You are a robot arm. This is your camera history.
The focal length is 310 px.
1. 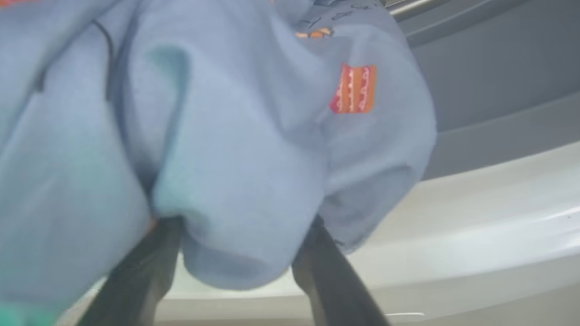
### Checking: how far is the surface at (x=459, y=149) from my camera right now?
11.7 cm

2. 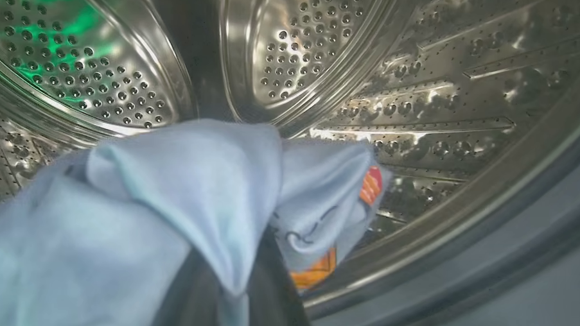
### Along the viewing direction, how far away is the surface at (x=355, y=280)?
16.8 cm

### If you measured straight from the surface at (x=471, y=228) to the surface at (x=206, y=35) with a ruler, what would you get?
28.7 cm

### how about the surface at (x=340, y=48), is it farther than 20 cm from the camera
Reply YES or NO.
YES

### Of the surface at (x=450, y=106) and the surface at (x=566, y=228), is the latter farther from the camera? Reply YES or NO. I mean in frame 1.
YES

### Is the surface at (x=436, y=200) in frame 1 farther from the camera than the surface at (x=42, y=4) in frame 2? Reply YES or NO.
NO

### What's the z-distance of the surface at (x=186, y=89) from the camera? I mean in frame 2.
34.5 cm

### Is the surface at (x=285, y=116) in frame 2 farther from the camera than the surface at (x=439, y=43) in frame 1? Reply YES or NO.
YES

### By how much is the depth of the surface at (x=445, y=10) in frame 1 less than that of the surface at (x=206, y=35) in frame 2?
17.7 cm

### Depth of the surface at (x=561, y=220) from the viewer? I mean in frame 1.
16.0 cm

